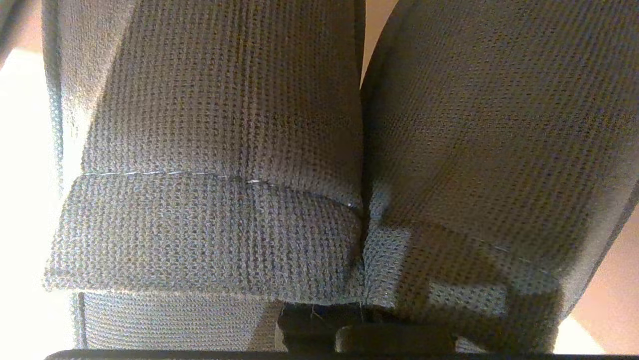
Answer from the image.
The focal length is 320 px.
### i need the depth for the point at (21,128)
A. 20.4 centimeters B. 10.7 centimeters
A

